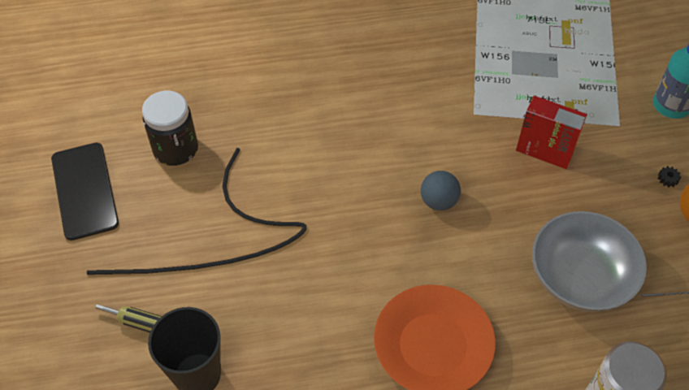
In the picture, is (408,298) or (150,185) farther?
(150,185)

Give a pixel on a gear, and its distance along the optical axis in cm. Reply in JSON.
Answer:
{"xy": [672, 178], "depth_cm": 121.3}

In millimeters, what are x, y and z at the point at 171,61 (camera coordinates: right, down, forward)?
(-263, -204, 1349)

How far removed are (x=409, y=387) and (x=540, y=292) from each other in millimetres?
222

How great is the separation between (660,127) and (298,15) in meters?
0.574

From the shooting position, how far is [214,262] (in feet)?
3.767

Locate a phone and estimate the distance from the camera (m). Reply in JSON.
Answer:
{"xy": [84, 191], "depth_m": 1.208}

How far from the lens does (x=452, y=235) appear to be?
117.7 cm

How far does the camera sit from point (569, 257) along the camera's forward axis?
1.153 metres

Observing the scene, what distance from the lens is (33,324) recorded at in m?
1.108

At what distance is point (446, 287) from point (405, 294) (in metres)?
0.052

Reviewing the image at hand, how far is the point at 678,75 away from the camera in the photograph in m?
1.220

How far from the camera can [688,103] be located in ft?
4.122

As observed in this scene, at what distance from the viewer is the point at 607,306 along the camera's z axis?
1095mm

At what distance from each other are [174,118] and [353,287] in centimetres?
32.4

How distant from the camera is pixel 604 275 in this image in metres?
1.138

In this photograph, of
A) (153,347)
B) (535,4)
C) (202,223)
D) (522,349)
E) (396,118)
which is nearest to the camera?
(153,347)

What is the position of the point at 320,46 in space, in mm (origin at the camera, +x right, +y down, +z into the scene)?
(-37, -228, 1364)

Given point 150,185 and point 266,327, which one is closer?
point 266,327
